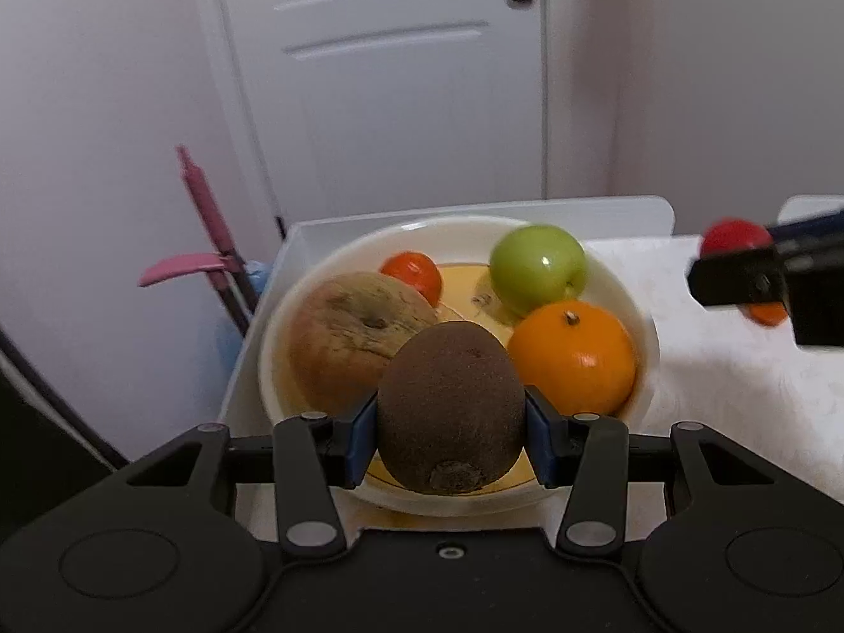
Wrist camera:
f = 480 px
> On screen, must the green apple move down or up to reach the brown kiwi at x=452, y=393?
down
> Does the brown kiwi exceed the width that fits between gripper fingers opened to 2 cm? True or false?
true
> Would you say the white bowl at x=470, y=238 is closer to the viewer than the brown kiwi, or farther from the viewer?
farther
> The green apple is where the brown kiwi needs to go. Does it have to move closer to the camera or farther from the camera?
farther
